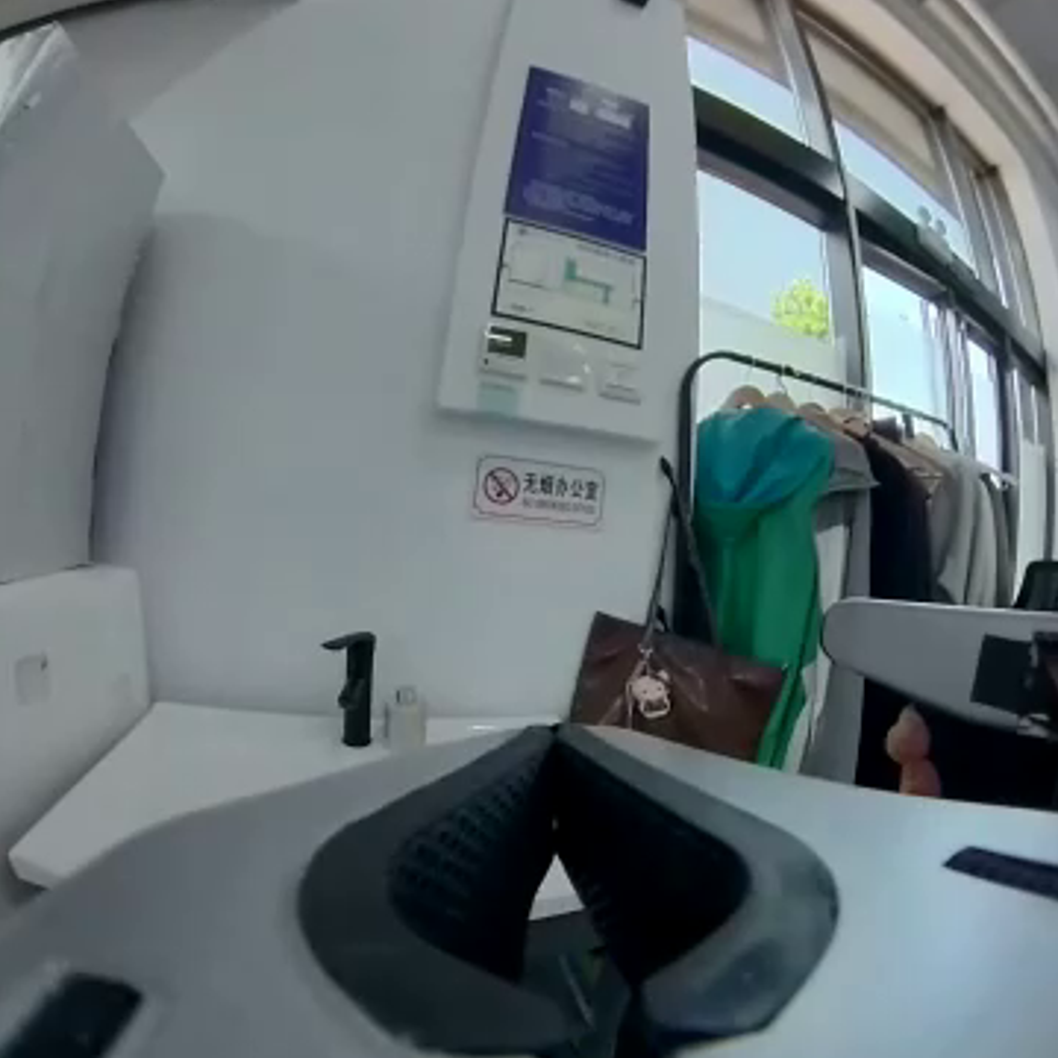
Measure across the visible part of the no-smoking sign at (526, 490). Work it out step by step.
Real size ≈ 24.6 cm
Edge pixels: (474, 485), (603, 499)
Size in the image = √((603 - 474)² + (499 - 485)²) = 130 px
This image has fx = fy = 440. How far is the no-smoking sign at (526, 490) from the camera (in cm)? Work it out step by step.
Distance = focal length · real size / size in the image = 440 · 24.6 / 130 = 83.3 cm
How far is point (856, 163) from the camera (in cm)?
156.1
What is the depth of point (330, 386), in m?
0.70
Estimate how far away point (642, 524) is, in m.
0.88
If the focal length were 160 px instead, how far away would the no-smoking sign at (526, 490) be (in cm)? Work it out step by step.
Distance = focal length · real size / size in the image = 160 · 24.6 / 130 = 30.3 cm
